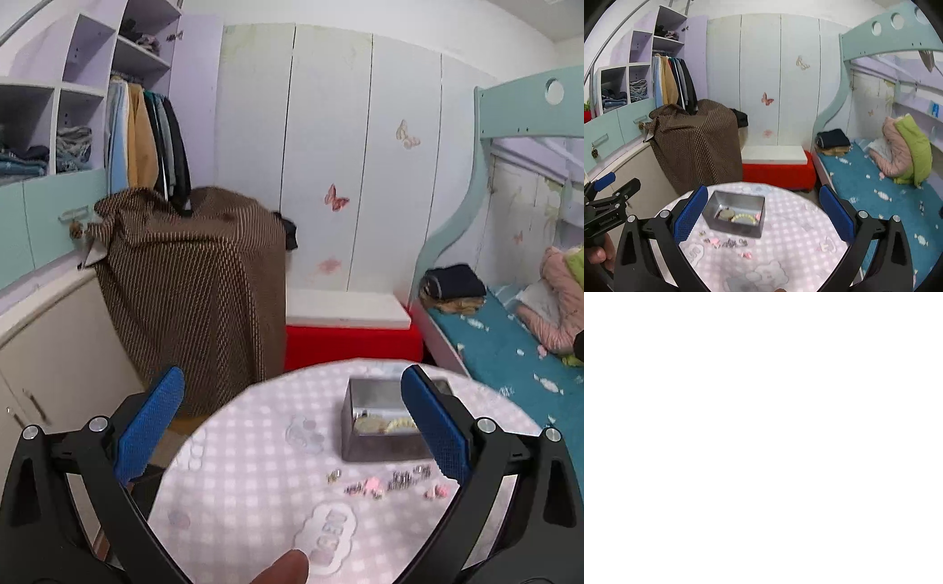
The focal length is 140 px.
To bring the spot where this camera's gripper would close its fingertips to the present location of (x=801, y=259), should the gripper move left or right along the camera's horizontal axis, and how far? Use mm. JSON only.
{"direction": "right", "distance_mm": 84}

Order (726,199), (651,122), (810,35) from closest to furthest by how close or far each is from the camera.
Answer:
(726,199)
(651,122)
(810,35)

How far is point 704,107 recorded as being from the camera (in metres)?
1.135

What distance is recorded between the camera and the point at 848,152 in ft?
3.978

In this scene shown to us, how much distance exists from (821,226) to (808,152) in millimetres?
1226

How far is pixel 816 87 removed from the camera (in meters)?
1.216

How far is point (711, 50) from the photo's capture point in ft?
3.609

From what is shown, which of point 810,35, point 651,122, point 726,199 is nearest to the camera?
point 726,199

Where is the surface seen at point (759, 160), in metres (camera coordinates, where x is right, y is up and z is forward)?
(-0.037, -0.125, 1.247)

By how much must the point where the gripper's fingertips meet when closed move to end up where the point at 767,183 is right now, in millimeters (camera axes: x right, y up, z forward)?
(40, -317, 1155)

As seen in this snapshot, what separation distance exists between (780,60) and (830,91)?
1.924 feet

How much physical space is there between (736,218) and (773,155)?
3.233 ft

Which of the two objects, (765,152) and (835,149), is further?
(765,152)

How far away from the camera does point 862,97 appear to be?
117.4 cm

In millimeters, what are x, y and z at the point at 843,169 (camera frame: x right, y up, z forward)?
(651, -184, 981)

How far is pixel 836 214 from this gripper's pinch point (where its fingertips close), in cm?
7.3

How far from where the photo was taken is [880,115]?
121.5cm

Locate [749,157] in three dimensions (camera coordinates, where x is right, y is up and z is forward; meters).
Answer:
(-0.133, -0.102, 1.286)

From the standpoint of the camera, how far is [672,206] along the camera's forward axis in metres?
0.356

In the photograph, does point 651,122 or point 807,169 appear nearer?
point 651,122

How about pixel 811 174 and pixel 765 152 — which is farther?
pixel 765 152

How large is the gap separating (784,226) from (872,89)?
1661 mm

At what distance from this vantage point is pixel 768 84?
1248 millimetres

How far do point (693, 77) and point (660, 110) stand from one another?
0.571m

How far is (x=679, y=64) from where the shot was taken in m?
0.947

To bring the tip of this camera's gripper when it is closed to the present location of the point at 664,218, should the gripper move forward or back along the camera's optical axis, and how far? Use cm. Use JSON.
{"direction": "back", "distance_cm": 7.2}

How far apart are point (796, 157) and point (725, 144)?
66.6cm
